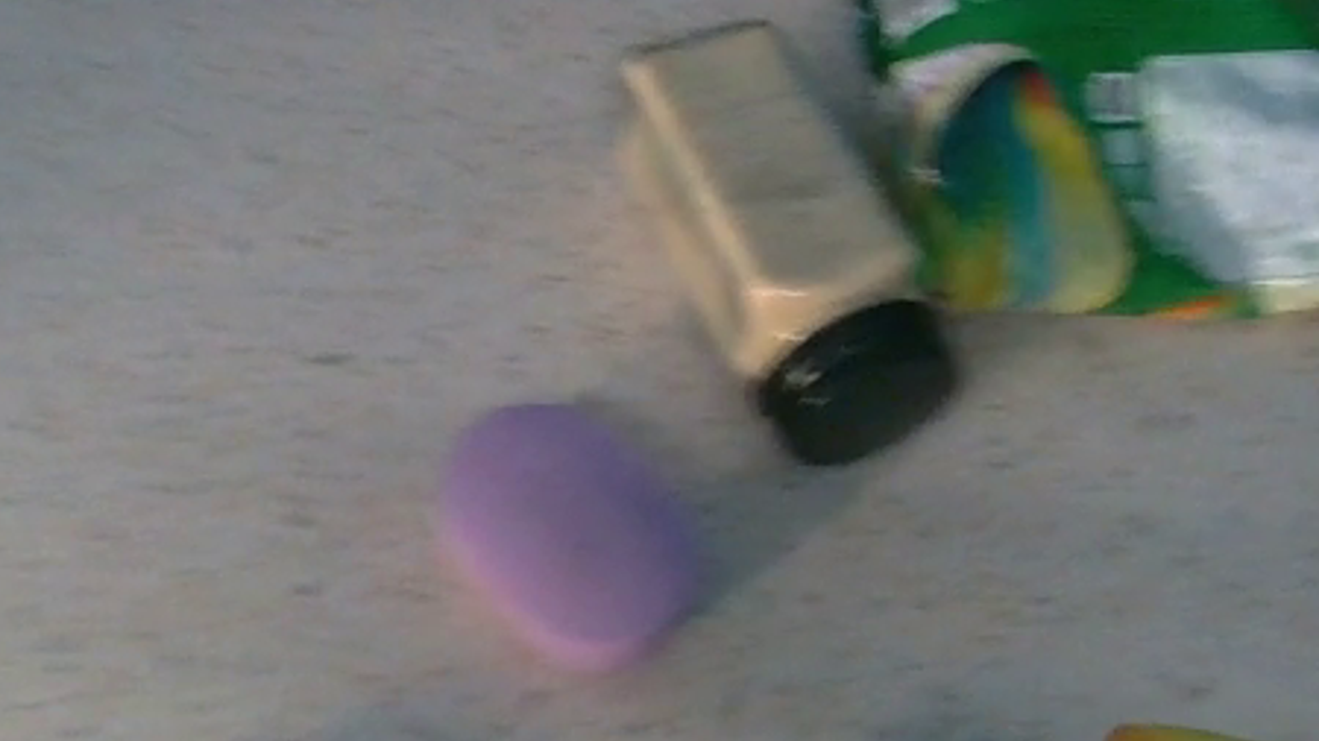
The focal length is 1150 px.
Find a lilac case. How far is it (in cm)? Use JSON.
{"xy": [570, 531], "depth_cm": 23.1}
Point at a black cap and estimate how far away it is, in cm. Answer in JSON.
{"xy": [860, 385], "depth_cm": 23.6}
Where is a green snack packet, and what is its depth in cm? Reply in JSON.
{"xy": [1135, 153], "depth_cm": 27.8}
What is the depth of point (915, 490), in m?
0.26
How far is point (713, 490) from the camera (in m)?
0.26
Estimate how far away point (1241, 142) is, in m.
0.27
